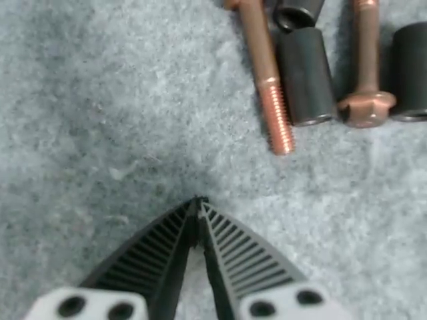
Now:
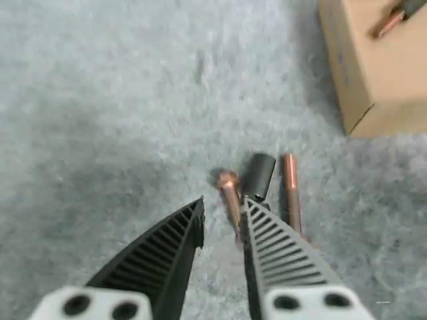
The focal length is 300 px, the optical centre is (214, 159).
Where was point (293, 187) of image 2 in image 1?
[371, 4]
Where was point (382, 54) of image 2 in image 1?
out of view
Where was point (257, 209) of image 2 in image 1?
on the gripper
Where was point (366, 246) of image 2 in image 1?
out of view
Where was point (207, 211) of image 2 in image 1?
[206, 47]
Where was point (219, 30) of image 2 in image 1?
out of view
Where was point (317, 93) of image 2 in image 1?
out of view
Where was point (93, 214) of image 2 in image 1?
[7, 45]
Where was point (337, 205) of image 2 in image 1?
out of view
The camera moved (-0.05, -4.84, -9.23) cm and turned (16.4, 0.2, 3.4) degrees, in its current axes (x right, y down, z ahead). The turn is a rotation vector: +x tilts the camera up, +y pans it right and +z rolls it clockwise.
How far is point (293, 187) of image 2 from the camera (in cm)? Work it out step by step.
In image 1: (371, 4)
Lens distortion: small
Corrected for the turn = (371, 4) rotated by (-16.4, -0.2, -3.4) degrees = (348, 93)
Shift in y = 93 - 187 = -94 px
Pixels from centre = 93 - 159 = -66 px
Depth = (focal length × move down - pixels from centre × move ahead) / shift = (300 × (-4.84) - (-66) × (-9.23)) / (-94) = (-1452 - 609.18) / (-94) = -2061.18 / (-94) = 21.9 cm
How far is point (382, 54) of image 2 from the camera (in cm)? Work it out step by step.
In image 1: out of view, so can't triangulate
Depth by eye ≈ 26.8 cm
